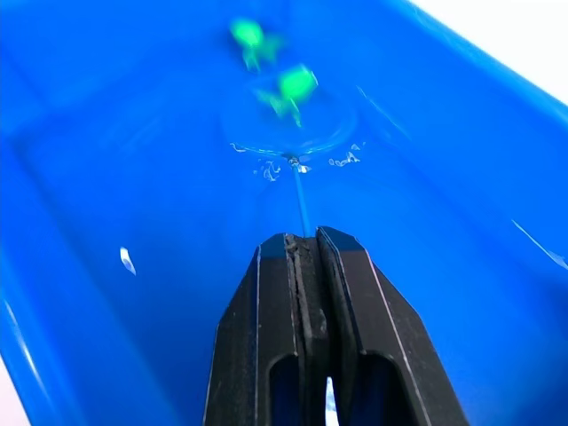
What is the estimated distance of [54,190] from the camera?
0.157m

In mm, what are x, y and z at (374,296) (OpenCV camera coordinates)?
(16, 16, 64)

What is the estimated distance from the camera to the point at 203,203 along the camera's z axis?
0.158m

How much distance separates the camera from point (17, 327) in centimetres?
9.1

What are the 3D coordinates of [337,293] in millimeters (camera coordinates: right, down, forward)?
(10, 16, 66)

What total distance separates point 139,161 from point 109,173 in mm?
15

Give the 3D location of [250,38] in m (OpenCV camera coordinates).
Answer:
(-0.019, -0.098, 0.199)

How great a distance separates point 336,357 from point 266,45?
0.601 feet

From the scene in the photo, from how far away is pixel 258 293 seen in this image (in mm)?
65

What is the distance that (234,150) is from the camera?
0.567 ft

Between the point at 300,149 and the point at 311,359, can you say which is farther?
the point at 300,149

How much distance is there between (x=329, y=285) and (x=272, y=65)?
6.30 inches

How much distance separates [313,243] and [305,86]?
13.1 cm

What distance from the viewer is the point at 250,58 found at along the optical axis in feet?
0.647

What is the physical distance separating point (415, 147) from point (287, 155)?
0.214 ft

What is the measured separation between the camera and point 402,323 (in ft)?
0.199

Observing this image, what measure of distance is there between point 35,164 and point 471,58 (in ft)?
0.648

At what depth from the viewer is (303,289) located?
6.8 centimetres

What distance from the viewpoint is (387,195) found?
16.7 centimetres

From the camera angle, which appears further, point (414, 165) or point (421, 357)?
point (414, 165)
